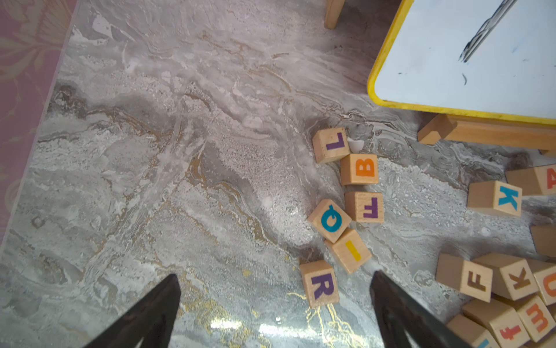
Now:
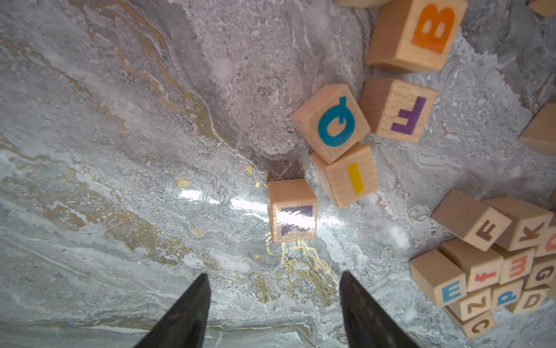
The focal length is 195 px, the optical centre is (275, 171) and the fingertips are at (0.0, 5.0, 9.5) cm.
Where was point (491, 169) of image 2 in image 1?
[462, 233]
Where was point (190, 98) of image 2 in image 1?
[251, 219]
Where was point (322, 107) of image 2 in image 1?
[321, 212]
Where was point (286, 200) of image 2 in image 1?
[313, 271]
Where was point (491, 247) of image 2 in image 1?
[493, 297]
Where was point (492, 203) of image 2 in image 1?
[479, 260]
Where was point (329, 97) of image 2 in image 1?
[324, 206]
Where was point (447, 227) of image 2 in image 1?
[455, 288]
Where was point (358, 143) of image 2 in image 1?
[347, 228]
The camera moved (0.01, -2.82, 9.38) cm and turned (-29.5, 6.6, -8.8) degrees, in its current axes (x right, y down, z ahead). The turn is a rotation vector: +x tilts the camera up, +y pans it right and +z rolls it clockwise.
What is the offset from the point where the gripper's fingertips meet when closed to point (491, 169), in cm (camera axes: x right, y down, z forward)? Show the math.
In image 1: (462, 233)
Lens distortion: small
Corrected for the turn = (462, 233) rotated by (29.5, -6.6, 8.8) degrees = (412, 152)
Shift in x = 412 − 491 = -79 px
Pixels from centre = 412 − 275 = 137 px
Depth = (focal length × move right − pixels from centre × move ahead) / shift = (195 × 0.01 − 137 × 9.38) / (-79) = (1.95 − 1285.06) / (-79) = -1283.11 / (-79) = 16.2 cm
Right of the camera = (x − centre x) × depth / focal length = (491 − 275) × 16.2 / 195 = 17.9 cm
Down from the camera = (y − centre y) × depth / focal length = (169 − 171) × 16.2 / 195 = -0.2 cm
Offset = (right, down, depth) − fingertips = (17.9, -0.2, 16.2) − (0.0, 5.0, 9.5) = (17.9, -5.2, 6.7) cm
Between the fingers? no
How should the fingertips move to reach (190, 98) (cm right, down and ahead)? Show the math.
In image 1: (251, 219)
Lens distortion: small
Corrected for the turn = (251, 219) rotated by (29.5, -6.6, 8.8) degrees = (228, 110)
Shift in x = 228 − 190 = 38 px
Pixels from centre = 228 − 275 = -47 px
Depth = (focal length × move right − pixels from centre × move ahead) / shift = (195 × 0.01 − (-47) × 9.38) / 38 = (1.95 − (-440.86)) / 38 = 442.81 / 38 = 11.7 cm
Right of the camera ≈ -5.1 cm
Down from the camera ≈ -4.1 cm
Offset = (right, down, depth) − fingertips = (-5.1, -4.1, 11.7) − (0.0, 5.0, 9.5) = (-5.1, -9.1, 2.2) cm
Between the fingers? no
